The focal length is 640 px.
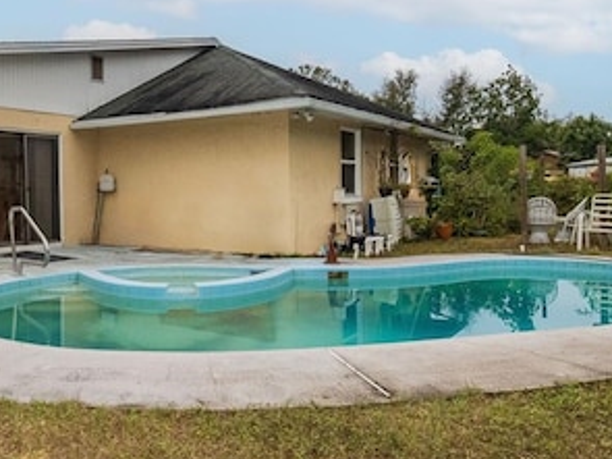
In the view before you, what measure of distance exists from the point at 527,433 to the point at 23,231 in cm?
1073

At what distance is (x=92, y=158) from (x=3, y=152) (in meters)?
2.18

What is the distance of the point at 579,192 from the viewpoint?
639 inches

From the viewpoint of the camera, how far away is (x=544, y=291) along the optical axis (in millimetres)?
10350

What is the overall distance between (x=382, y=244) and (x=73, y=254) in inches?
235

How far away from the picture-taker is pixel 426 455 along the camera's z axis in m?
3.35

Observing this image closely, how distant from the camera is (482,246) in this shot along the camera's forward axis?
13.9 metres

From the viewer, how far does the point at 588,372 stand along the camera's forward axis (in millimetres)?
4838

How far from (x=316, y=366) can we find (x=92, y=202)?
386 inches

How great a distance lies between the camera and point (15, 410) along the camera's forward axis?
11.8 ft

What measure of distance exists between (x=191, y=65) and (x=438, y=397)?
1243 cm

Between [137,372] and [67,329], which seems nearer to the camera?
[137,372]

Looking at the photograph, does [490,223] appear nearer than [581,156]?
Yes

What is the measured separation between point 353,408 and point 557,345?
2.30 meters

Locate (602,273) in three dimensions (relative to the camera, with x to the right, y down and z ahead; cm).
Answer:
(452, 65, 1117)

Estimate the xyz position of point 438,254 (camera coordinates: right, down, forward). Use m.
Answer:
(2.36, 0.44, 12.61)

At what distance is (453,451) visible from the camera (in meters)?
3.42

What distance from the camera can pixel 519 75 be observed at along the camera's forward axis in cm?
3417

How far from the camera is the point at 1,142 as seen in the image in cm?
1122

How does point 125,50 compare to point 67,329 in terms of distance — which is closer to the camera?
point 67,329

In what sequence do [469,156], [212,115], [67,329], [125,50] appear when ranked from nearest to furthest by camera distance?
[67,329], [212,115], [125,50], [469,156]

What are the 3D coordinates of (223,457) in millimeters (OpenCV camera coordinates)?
(-422, 1119, 3170)

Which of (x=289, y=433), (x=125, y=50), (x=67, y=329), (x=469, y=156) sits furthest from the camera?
(x=469, y=156)
